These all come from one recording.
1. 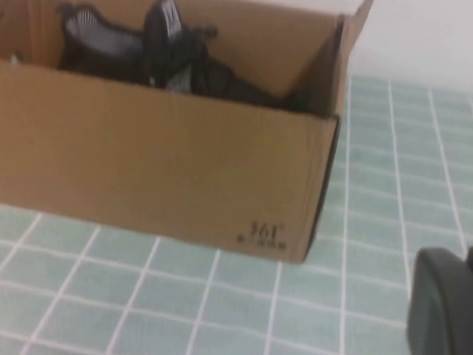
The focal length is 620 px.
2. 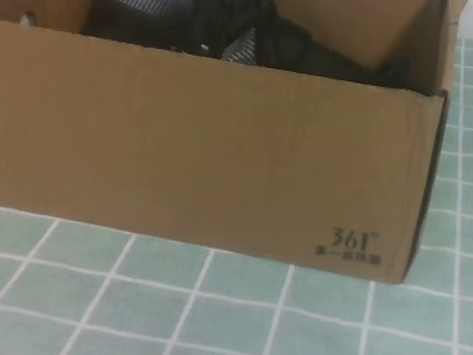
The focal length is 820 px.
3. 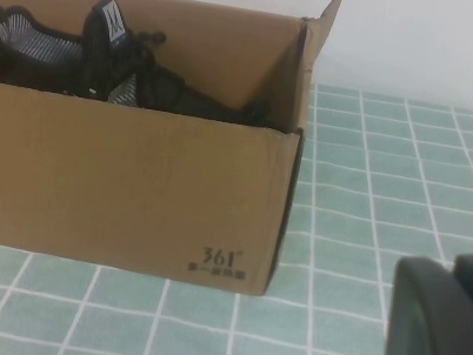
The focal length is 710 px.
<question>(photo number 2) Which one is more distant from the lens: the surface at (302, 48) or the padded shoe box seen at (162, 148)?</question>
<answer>The surface at (302, 48) is more distant.</answer>
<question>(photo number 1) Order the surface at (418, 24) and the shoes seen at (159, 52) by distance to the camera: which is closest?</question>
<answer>That's the shoes seen at (159, 52).</answer>
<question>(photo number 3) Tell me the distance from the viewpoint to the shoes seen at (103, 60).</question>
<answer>That's 538 millimeters.</answer>
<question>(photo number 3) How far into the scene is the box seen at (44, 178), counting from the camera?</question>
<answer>Its depth is about 439 millimeters.</answer>
